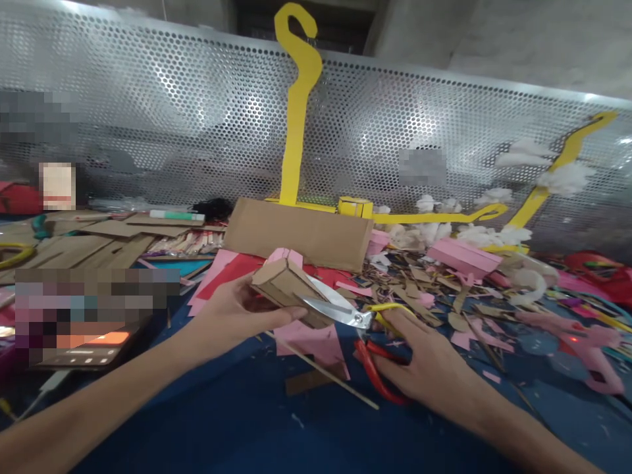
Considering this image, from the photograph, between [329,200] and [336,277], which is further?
[329,200]

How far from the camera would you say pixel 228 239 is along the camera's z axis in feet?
1.471

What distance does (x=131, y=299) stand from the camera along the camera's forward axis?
0.896 feet

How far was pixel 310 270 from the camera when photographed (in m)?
0.431

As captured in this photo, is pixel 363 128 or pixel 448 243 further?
pixel 448 243

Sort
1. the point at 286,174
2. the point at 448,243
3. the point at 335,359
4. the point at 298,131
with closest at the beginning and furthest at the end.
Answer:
the point at 335,359 → the point at 298,131 → the point at 286,174 → the point at 448,243

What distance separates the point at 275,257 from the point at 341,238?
158mm

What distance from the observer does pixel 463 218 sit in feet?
1.857

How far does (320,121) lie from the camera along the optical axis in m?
0.452

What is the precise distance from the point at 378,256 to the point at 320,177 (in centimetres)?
30.2

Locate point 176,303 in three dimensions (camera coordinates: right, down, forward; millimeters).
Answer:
(-214, 135, 310)

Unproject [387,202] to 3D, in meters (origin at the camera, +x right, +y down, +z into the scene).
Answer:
(0.193, -0.125, 0.566)

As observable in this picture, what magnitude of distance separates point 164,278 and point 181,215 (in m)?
0.281

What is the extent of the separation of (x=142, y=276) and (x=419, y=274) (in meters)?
0.506

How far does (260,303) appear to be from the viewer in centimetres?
24.9

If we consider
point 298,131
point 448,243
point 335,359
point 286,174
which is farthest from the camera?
point 448,243

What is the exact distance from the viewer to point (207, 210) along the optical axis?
0.551 meters

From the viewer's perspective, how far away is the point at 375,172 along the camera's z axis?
52.4 centimetres

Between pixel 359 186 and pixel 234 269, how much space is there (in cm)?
40.0

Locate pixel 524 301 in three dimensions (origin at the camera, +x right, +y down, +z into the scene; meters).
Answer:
(0.430, 0.175, 0.442)

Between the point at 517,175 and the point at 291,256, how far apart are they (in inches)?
25.07

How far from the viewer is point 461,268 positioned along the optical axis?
1.564 feet

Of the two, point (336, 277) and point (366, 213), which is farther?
point (366, 213)
